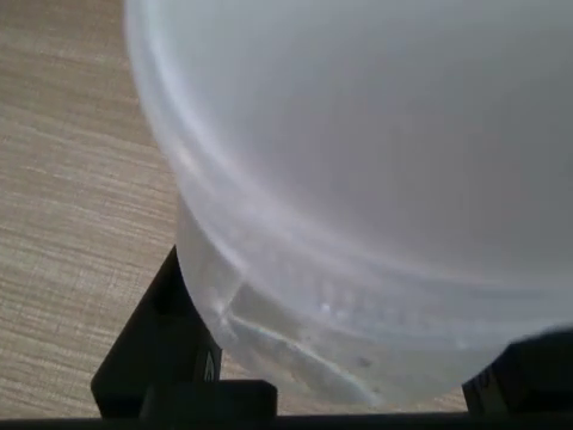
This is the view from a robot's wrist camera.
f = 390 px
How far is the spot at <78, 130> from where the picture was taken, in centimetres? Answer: The spot at <78, 130> sits about 24.5 centimetres away.
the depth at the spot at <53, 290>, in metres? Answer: Maybe 0.213 metres.
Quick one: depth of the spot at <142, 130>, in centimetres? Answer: The camera is 24.6 centimetres from the spot at <142, 130>.
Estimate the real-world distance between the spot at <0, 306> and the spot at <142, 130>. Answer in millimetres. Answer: ~126 millimetres
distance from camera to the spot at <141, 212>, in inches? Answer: Maybe 9.0 inches.
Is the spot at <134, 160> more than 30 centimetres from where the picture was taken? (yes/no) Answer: No.
